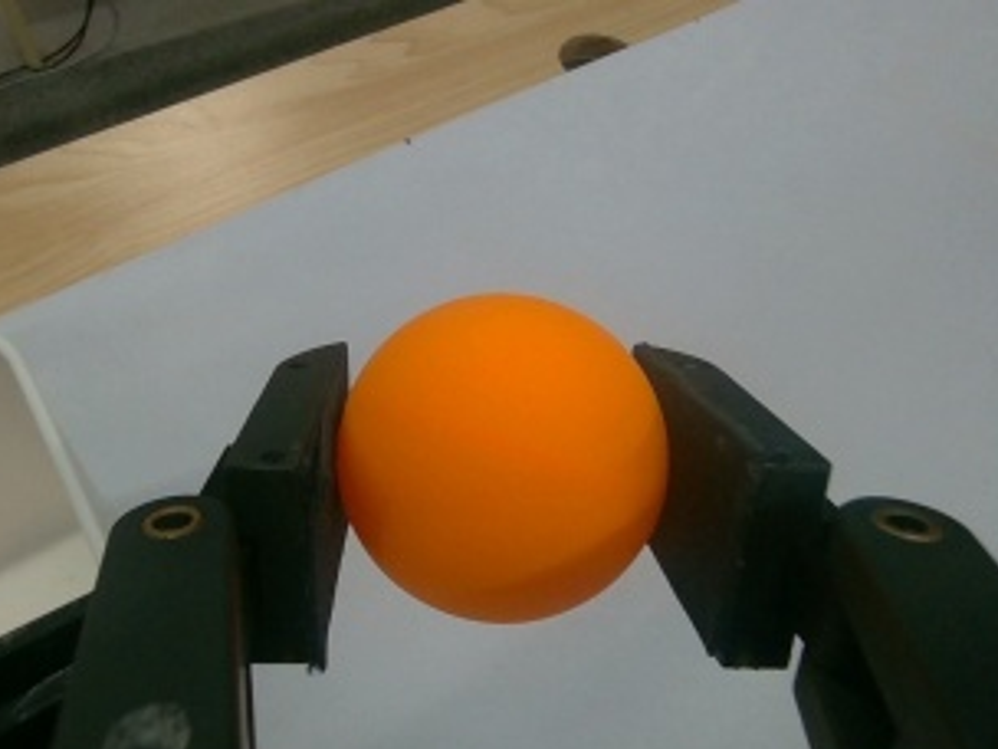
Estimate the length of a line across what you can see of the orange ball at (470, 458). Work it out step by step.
True span ≈ 4.1 cm
Edges: (339, 458), (668, 458)
Apparent span = 668 - 339 = 329 px
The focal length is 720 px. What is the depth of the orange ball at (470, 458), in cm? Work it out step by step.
Depth = focal length · true span / apparent span = 720 · 4.1 / 329 = 9.0 cm
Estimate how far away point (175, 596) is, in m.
0.062
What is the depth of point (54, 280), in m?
0.312
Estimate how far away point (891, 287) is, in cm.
31.3
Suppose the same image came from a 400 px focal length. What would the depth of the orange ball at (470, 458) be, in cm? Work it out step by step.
Depth = focal length · true span / apparent span = 400 · 4.1 / 329 = 5.0 cm
